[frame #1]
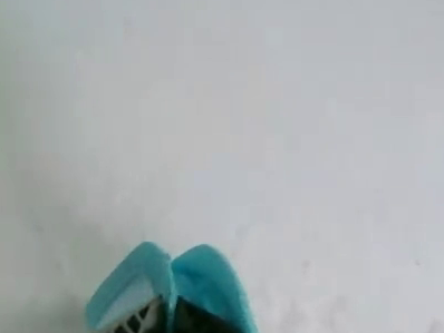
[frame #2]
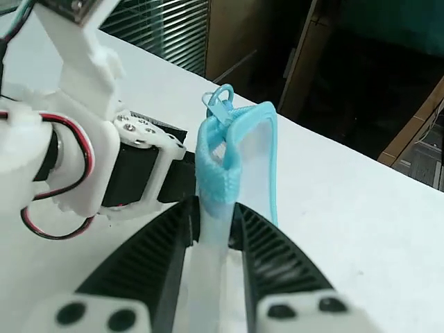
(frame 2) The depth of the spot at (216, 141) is 6.0 inches.
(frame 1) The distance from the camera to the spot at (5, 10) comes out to 12.2 inches.
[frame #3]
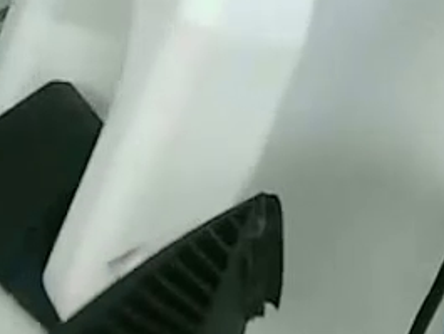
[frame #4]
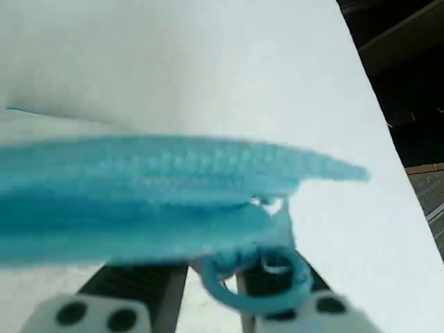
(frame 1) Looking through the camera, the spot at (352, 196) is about 13.0 inches away.
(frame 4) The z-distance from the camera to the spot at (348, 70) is 14.1 inches.
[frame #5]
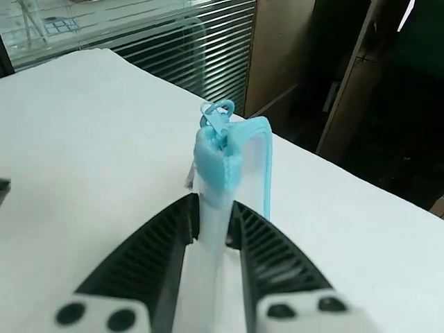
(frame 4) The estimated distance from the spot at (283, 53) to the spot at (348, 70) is 3.4 inches.
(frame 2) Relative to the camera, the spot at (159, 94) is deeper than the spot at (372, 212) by 4.5 inches.
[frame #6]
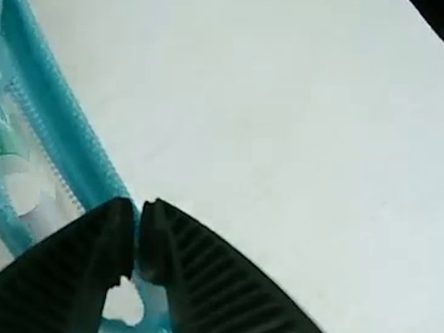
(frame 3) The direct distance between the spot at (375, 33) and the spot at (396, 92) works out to 2.4 inches.
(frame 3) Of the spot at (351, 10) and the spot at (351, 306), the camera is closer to the spot at (351, 306).
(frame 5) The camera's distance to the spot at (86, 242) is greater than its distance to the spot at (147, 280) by 8.9 inches.
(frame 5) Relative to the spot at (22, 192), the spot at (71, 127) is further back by 3.7 inches.
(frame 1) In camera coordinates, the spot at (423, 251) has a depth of 13.1 inches.
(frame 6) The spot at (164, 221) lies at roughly 5.2 inches from the camera.
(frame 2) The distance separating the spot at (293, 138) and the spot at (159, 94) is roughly 9.1 inches.
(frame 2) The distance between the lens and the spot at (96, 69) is 6.0 inches.
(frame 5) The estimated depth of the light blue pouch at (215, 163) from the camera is 5.4 inches.
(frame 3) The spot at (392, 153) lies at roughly 16.5 inches from the camera.
